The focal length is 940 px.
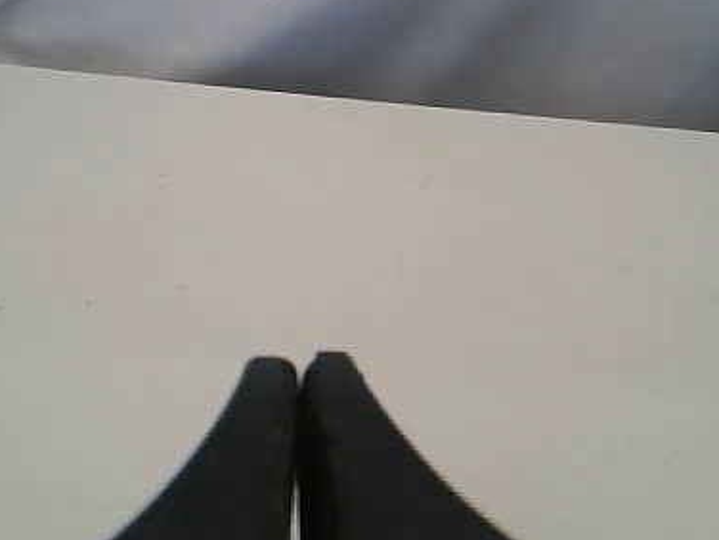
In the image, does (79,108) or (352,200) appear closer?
(352,200)

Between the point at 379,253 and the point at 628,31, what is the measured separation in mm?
450

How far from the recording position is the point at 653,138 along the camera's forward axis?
0.68 m

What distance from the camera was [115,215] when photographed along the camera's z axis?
521 millimetres

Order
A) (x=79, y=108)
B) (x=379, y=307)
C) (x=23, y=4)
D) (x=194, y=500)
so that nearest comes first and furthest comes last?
(x=194, y=500)
(x=379, y=307)
(x=79, y=108)
(x=23, y=4)

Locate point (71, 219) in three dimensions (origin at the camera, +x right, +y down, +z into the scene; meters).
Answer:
(-0.160, -0.028, 0.515)

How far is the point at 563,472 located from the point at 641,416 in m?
0.06

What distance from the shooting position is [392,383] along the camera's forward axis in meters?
0.43

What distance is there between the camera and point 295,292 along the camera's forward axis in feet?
1.57

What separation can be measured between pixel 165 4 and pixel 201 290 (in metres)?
0.42

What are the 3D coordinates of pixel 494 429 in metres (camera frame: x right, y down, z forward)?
(0.057, 0.068, 0.413)

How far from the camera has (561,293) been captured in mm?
504

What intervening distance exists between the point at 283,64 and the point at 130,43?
139 millimetres

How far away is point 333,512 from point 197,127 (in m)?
0.56

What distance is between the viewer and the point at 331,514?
0.277 ft

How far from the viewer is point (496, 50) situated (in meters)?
0.86

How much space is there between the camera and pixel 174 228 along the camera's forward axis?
51.6cm

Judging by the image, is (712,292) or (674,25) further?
(674,25)

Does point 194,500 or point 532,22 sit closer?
point 194,500

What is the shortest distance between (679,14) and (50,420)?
2.223ft

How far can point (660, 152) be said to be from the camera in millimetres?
663

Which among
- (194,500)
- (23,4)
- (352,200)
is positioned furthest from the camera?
(23,4)

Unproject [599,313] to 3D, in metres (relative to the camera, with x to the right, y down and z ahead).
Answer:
(0.122, 0.021, 0.495)
